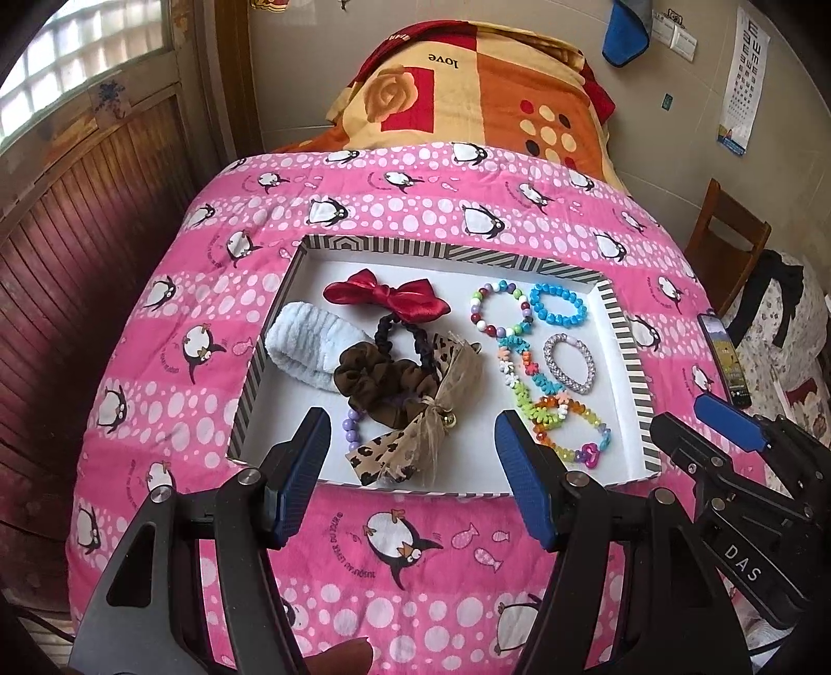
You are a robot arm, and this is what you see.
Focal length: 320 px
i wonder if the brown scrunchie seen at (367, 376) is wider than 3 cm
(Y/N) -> Y
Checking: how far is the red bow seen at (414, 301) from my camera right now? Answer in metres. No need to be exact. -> about 0.27 m
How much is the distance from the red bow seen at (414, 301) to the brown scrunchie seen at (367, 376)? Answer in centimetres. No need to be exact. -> about 9 cm
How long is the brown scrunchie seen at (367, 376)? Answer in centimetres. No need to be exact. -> about 7 cm
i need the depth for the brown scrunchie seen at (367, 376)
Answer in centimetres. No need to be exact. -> about 21 cm
